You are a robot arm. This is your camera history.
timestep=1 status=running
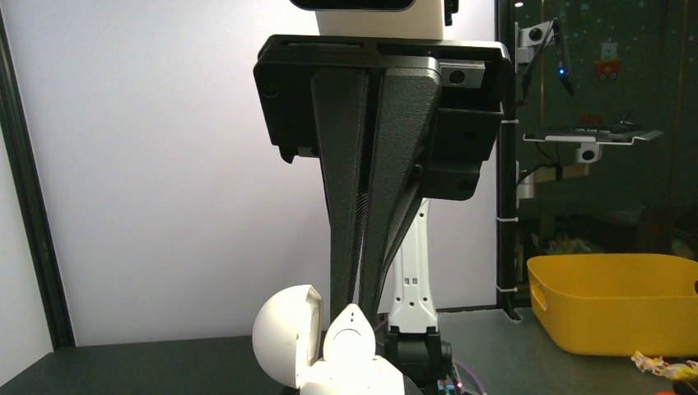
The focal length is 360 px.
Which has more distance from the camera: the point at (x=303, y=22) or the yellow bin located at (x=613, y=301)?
point at (x=303, y=22)
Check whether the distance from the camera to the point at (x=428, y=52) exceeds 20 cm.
No.
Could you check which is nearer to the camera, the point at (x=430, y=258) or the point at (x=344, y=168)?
point at (x=344, y=168)
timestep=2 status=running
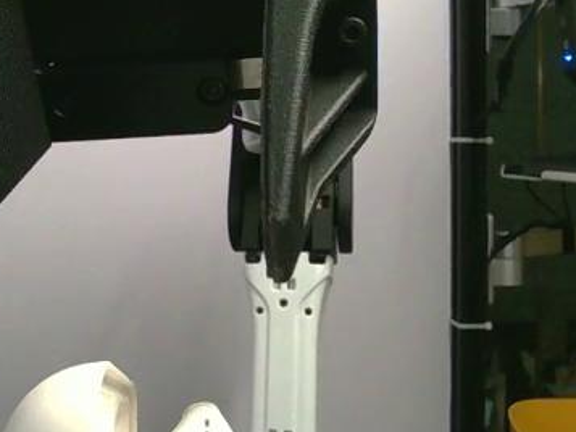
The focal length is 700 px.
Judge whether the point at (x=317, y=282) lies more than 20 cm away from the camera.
Yes.
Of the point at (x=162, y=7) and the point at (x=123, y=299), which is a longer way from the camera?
point at (x=123, y=299)
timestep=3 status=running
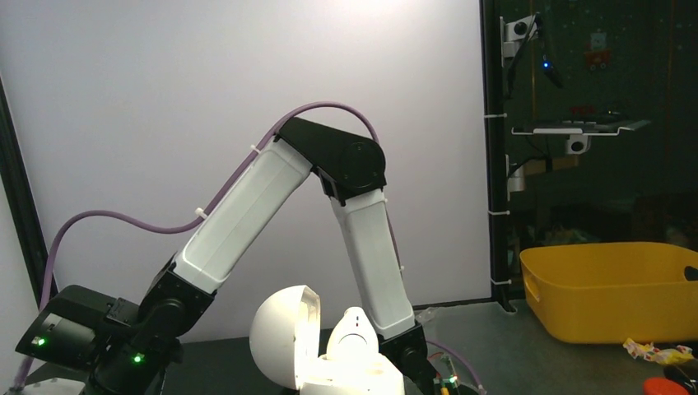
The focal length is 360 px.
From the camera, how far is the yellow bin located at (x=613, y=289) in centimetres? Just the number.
57.5
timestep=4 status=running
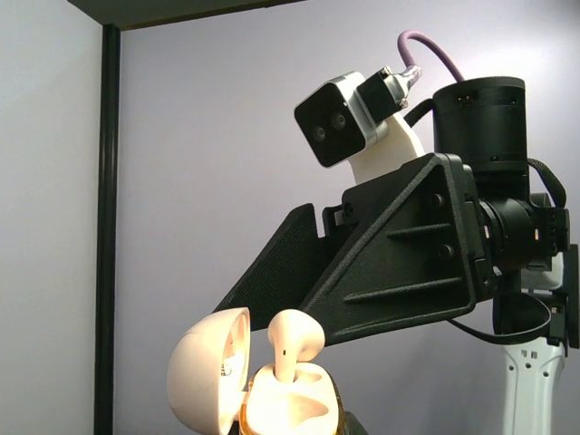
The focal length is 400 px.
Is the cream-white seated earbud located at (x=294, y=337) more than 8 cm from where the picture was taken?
Yes.
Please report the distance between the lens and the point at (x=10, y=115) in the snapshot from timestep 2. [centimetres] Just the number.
15.9
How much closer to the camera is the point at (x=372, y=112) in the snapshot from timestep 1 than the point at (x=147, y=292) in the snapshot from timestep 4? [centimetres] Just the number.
74.6
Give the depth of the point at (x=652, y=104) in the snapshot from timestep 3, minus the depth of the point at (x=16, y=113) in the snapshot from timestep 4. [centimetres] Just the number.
39.7
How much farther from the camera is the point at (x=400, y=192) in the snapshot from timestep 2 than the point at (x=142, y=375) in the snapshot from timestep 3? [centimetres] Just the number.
45.9
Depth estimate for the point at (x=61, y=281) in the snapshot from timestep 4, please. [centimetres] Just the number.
78.9
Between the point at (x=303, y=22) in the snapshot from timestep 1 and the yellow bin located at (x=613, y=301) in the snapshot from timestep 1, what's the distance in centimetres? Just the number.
75.4
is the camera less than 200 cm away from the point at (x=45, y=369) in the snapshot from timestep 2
Yes.
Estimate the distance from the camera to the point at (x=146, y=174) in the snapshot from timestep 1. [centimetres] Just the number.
77.9
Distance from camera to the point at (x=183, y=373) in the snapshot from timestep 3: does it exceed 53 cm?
Yes.
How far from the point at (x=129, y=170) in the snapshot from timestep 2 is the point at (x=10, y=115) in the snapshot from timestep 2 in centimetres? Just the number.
62.2
